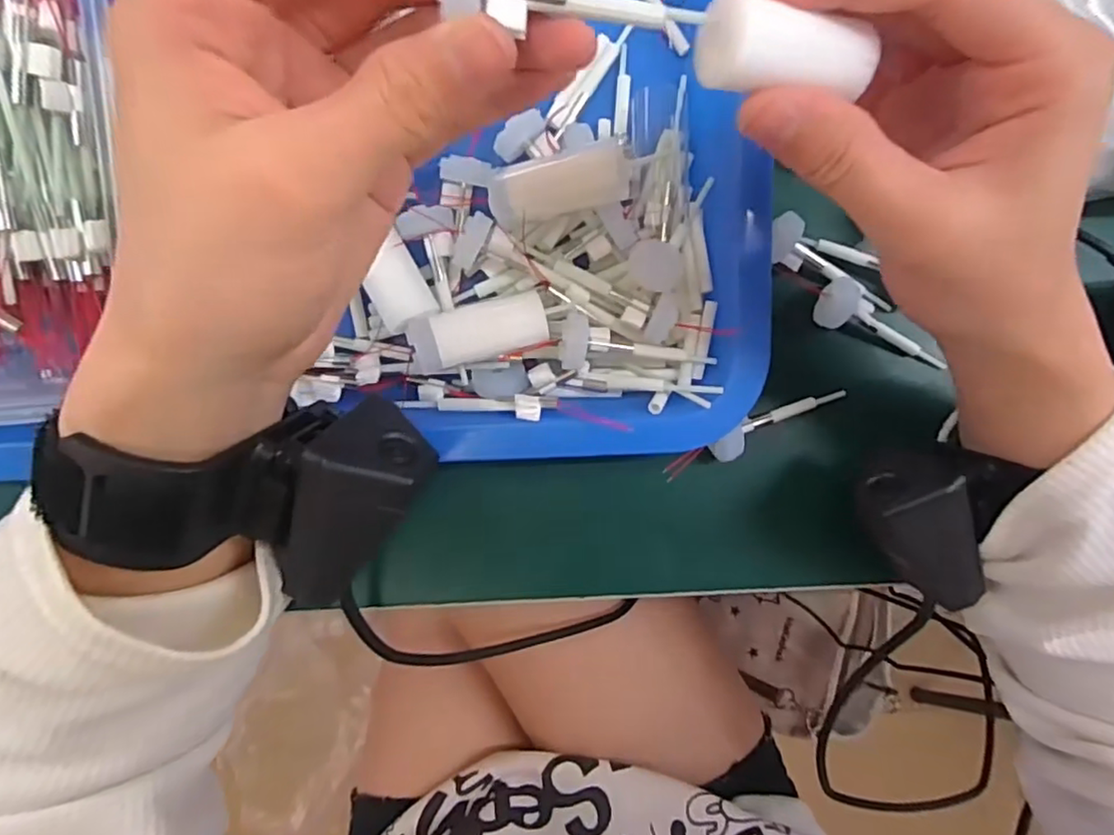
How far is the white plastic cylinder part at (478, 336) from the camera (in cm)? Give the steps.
Endpoints: (410, 345), (546, 313)
Real span ≈ 5.1 cm
Span in the image = √((546 − 410)² + (345 − 313)²) = 140 px
Focal length ≈ 630 px
Depth = focal length × real span / span in the image = 630 × 5.1 / 140 = 22.9 cm
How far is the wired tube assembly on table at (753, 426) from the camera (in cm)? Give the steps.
Endpoints: (668, 479), (819, 395)
Real span ≈ 7.0 cm
Span in the image = √((819 − 668)² + (479 − 395)²) = 173 px
Depth = focal length × real span / span in the image = 630 × 7.0 / 173 = 25.5 cm
